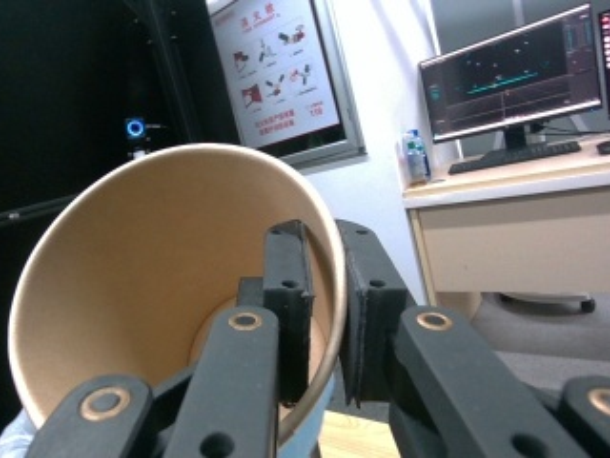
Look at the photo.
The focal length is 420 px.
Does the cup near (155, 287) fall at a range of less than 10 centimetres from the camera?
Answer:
no
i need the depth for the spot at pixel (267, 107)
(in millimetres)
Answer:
1731 millimetres
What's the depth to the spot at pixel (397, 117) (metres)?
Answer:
1.588 metres
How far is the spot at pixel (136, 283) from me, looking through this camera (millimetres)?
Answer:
158 millimetres
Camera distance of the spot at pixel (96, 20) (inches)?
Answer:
56.9 inches
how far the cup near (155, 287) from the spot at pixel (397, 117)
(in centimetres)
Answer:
154.7 centimetres
